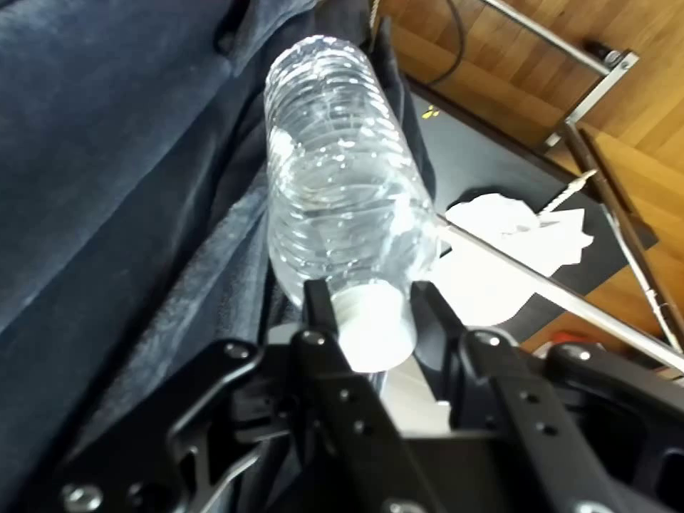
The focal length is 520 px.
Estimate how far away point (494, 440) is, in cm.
9.4
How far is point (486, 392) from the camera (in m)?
0.102
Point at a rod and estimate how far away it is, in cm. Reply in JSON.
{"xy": [555, 41], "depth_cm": 115.6}
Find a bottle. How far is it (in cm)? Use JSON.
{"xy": [352, 219], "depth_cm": 17.5}
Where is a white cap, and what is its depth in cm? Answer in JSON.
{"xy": [377, 335], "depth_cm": 15.4}
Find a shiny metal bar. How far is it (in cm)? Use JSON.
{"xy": [555, 293], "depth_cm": 60.9}
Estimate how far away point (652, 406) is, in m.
0.101
